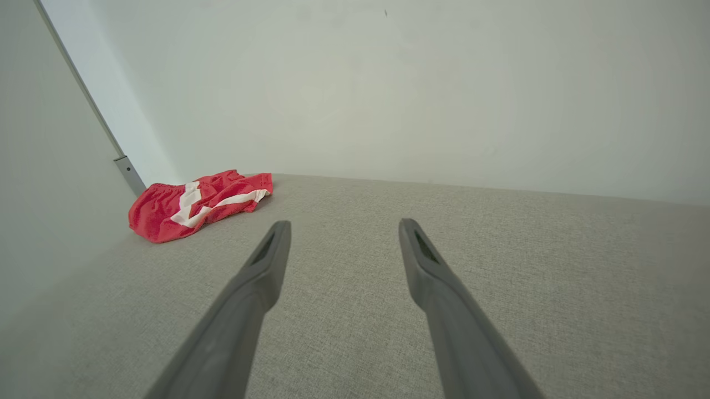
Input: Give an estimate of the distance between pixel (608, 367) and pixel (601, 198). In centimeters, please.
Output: approximately 24.5 cm
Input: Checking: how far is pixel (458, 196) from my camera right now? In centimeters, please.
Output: approximately 35.7 cm
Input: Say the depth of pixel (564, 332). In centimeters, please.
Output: approximately 17.3 cm
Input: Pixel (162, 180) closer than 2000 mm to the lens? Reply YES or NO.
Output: YES
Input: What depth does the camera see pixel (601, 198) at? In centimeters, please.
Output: approximately 31.7 cm
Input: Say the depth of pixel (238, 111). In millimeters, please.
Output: approximately 737 mm
